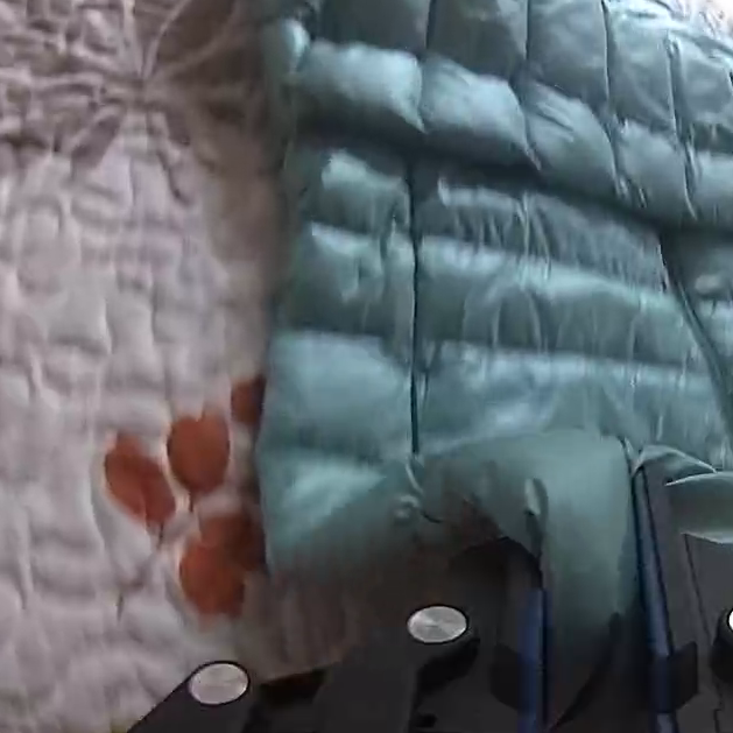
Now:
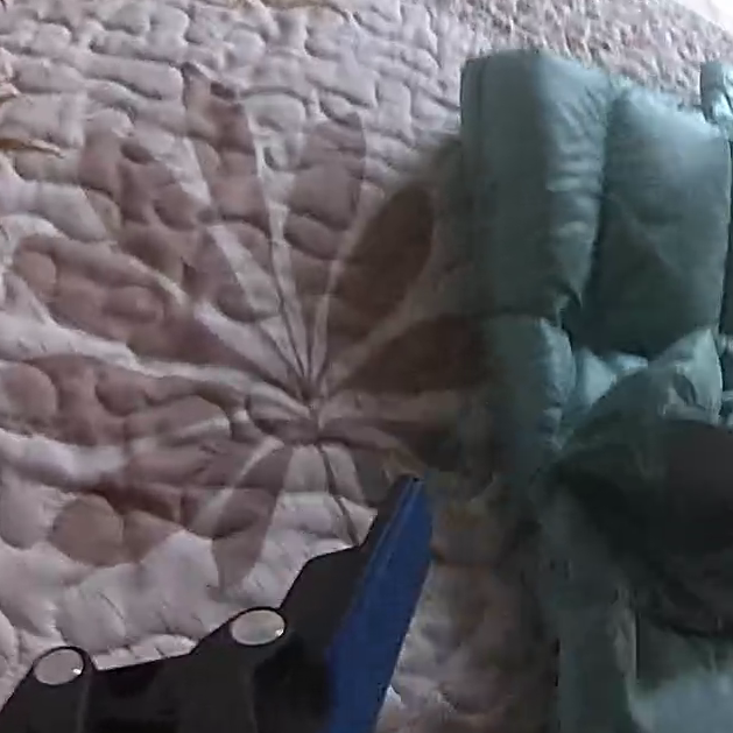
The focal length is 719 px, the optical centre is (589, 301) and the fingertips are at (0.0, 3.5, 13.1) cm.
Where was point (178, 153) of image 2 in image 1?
out of view
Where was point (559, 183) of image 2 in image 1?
out of view
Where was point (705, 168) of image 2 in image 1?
out of view
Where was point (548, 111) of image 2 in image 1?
out of view
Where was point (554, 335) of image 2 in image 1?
[296, 28]
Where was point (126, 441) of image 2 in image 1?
[23, 114]
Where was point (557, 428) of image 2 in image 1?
[291, 74]
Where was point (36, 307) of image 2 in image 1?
out of view
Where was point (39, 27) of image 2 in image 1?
out of view
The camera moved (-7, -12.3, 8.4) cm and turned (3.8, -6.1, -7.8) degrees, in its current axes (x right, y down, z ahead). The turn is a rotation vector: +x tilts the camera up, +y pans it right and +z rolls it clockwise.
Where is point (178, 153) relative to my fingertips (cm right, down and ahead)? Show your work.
In image 1: out of view, so can't triangulate
Estimated depth ≈ 20.7 cm
Right of the camera ≈ -13.7 cm
Down from the camera ≈ -4.9 cm
From the fingertips = (right, down, depth) - fingertips = (-13.7, -4.9, 20.7) - (0.0, 3.5, 13.1) = (-13.7, -8.4, 7.6) cm
Between the fingers? no
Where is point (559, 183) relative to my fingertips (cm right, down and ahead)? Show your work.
In image 1: out of view, so can't triangulate
Estimated depth ≈ 22.3 cm
Right of the camera = (x - centre x) · depth / focal length = (559 - 589) · 22.3 / 719 = -0.9 cm
Down from the camera = (y - centre y) · depth / focal length = (183 - 301) · 22.3 / 719 = -3.7 cm
From the fingertips = (right, down, depth) - fingertips = (-0.9, -3.7, 22.3) - (0.0, 3.5, 13.1) = (-0.9, -7.2, 9.2) cm
Between the fingers? no
